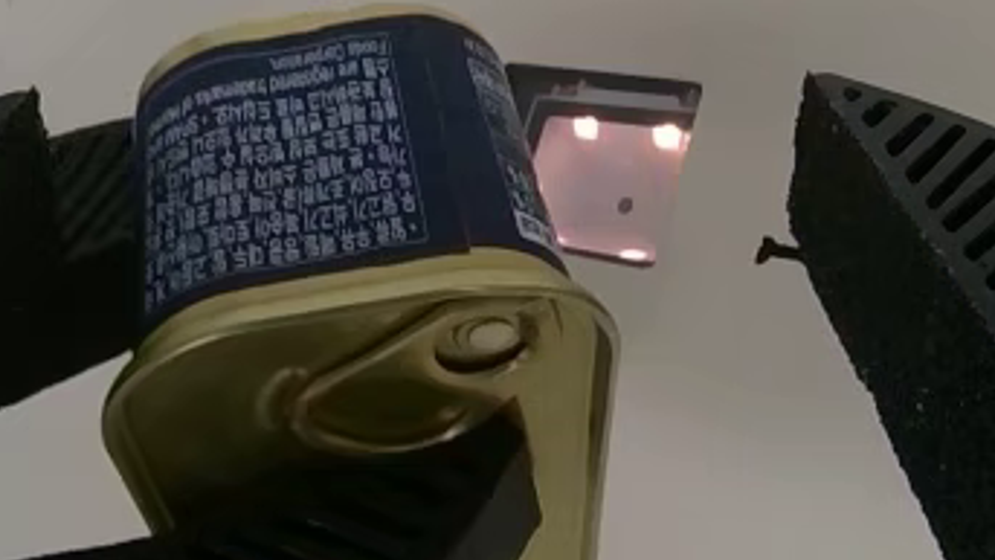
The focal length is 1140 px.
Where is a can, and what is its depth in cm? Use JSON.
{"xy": [361, 288], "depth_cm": 11.5}
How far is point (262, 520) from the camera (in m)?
0.125
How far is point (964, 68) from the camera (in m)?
0.267
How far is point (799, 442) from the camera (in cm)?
25.4
